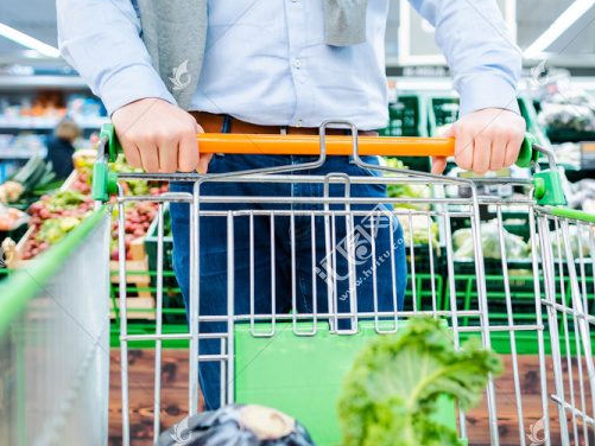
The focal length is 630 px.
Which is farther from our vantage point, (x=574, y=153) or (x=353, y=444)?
(x=574, y=153)

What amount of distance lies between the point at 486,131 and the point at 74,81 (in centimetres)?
916

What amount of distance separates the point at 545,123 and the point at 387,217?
2393 mm

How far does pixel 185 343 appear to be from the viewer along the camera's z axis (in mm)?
2547

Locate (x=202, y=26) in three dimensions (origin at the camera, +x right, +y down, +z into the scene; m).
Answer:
(-0.19, -0.40, 1.33)

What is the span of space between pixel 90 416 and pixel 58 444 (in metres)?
0.24

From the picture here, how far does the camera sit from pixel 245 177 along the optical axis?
114 cm

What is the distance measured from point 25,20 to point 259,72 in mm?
13598

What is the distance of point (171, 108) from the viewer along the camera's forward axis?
1127 mm

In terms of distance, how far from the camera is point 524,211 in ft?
9.85

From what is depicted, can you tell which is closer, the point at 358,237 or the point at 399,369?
the point at 399,369

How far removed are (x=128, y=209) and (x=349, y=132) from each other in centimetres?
245

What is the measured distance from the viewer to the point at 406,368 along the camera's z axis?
29.6 inches

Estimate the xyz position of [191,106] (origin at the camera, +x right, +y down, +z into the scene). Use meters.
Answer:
(-0.23, -0.25, 1.42)

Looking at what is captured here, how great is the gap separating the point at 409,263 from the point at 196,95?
52.8 inches

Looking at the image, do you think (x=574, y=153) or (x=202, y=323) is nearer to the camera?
(x=202, y=323)

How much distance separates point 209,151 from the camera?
1103 millimetres

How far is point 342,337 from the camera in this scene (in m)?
1.25

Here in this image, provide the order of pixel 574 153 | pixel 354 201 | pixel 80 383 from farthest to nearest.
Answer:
pixel 574 153, pixel 354 201, pixel 80 383

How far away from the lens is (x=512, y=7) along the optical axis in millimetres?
4032

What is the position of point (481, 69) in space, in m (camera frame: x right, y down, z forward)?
(0.39, -0.32, 1.30)

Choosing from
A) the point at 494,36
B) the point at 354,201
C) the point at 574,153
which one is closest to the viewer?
the point at 354,201

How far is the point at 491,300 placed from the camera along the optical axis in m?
2.40
